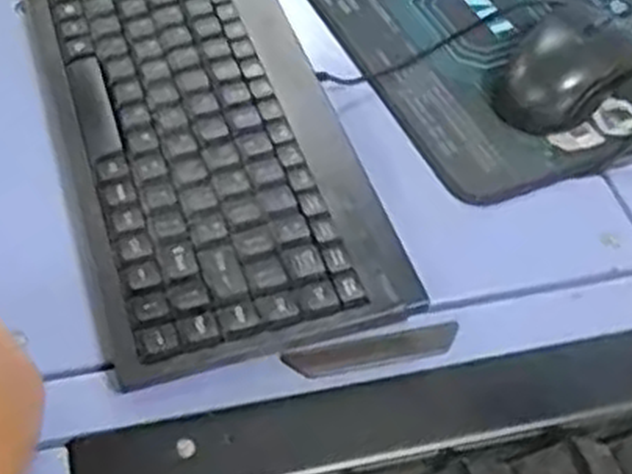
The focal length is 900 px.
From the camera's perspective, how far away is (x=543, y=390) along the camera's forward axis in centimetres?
44.3

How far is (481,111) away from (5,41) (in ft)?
0.955

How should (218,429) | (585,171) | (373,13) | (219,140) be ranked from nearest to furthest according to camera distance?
1. (218,429)
2. (219,140)
3. (585,171)
4. (373,13)

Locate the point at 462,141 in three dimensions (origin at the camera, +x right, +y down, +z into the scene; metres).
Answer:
(0.081, -0.055, 0.517)

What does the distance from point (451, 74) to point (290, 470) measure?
266mm

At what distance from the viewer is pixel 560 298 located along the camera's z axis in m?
0.472

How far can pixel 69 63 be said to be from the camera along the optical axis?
498 mm

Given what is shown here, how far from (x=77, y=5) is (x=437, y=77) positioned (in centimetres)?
22.3

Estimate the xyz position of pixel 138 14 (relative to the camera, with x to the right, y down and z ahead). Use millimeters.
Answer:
(-107, -134, 522)

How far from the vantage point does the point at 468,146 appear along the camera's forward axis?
1.692 ft

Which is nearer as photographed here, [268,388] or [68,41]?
[268,388]

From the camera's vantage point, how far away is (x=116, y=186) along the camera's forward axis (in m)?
0.448

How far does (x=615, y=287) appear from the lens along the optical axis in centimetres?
48.1

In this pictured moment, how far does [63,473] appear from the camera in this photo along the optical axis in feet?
1.261

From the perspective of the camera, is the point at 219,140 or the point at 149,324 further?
the point at 219,140

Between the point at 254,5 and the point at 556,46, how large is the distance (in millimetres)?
178

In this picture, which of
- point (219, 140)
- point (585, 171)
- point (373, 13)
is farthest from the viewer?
point (373, 13)

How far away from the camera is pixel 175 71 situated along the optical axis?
1.626ft

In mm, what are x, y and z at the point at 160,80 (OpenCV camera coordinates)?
(-87, -88, 490)

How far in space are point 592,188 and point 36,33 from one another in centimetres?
33.3

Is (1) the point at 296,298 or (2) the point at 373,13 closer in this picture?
(1) the point at 296,298

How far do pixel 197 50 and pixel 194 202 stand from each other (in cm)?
10.9

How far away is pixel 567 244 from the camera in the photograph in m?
0.488
